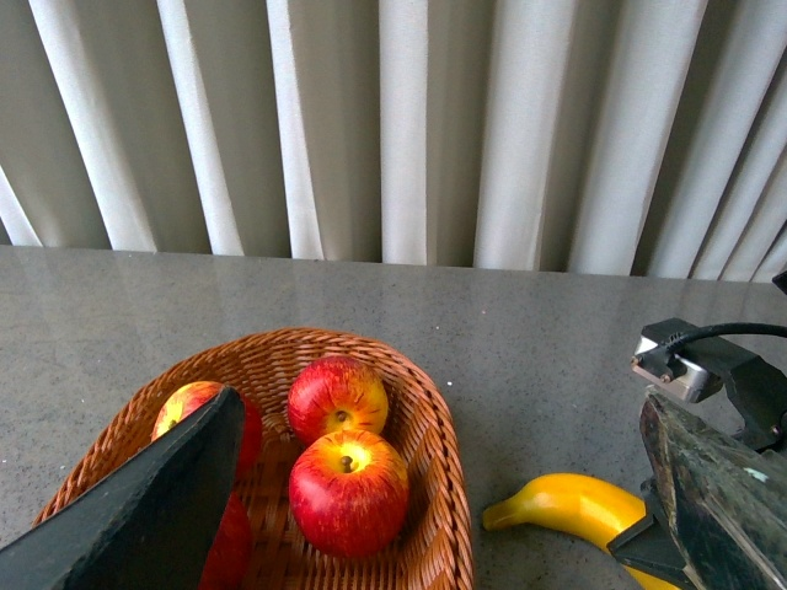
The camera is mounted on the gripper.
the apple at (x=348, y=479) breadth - 6.8 centimetres
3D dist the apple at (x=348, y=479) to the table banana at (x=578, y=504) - 16.4 centimetres
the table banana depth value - 32.8 centimetres
